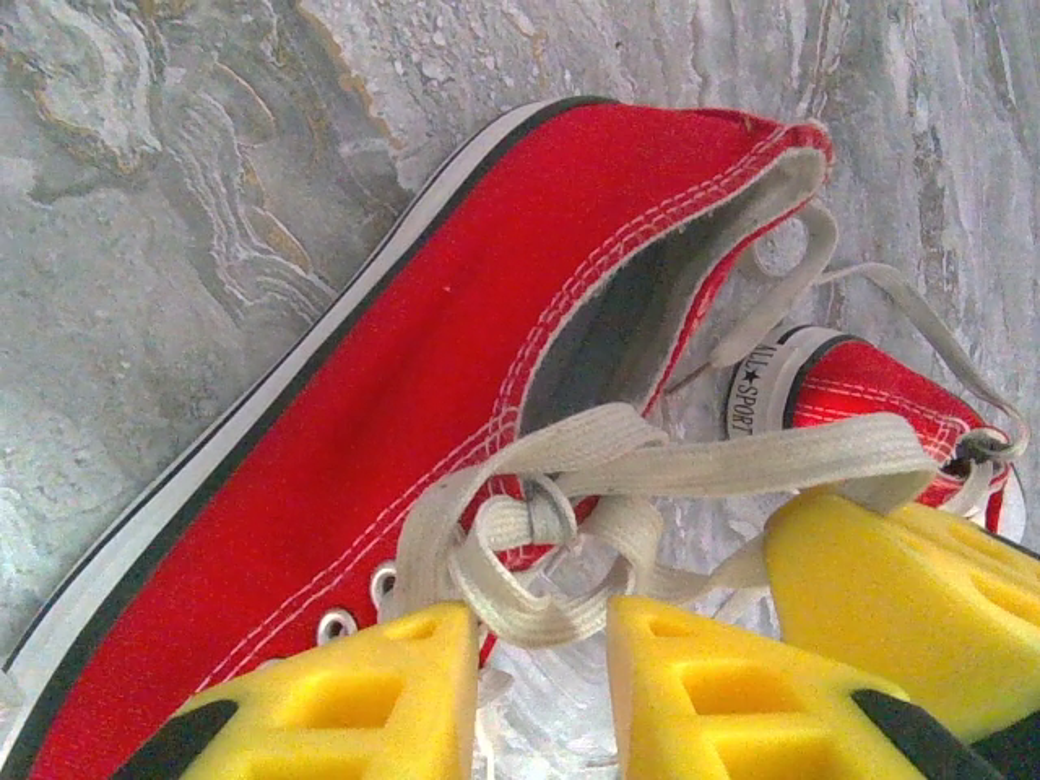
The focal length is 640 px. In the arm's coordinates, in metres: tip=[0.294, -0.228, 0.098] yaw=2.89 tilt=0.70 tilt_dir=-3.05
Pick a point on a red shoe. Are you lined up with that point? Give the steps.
Red shoe: pixel (543, 283)
Going straight down, the gripper lands at: (503, 606)
Error right in the picture ~ 0.026 m
Error up in the picture ~ 0.048 m
Picture right, in the arm's axes = (cos(yaw), sin(yaw)) = (cos(2.89), sin(2.89)) = (-0.969, 0.249)
Picture up, in the arm's axes = (-sin(yaw), cos(yaw)) = (-0.249, -0.969)
Move = error right * picture right + error up * picture up = 0.026 * (-0.969, 0.249) + 0.048 * (-0.249, -0.969) = (-0.037, -0.040) m
Target = tip + move = (0.294, -0.228) + (-0.037, -0.040) = (0.257, -0.268) m
Distance to move = sqrt((-0.037)**2 + (-0.040)**2) = 0.054 m
Lined up (within 0.02 m)? 0.054 >= 0.02, so no
